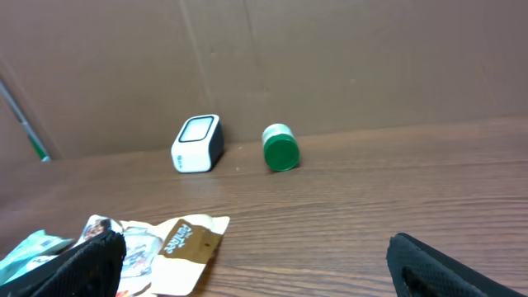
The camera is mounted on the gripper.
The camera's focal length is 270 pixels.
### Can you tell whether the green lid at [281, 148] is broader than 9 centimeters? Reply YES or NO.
NO.

